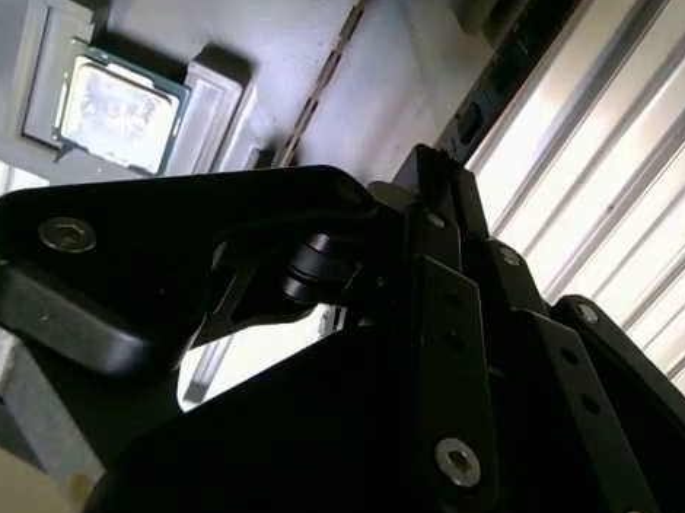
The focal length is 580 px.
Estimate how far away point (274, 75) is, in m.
0.190
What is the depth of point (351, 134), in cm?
20.2
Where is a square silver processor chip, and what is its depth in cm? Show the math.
Location: (117, 118)
Edge pixels: (67, 98), (171, 132)
Size in the image = √((171 - 67)² + (132 - 98)²) = 109 px
Actual size ≈ 3.3 cm
Depth = focal length × actual size / size in the image = 580 × 3.3 / 109 = 17.6 cm
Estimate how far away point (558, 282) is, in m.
0.245
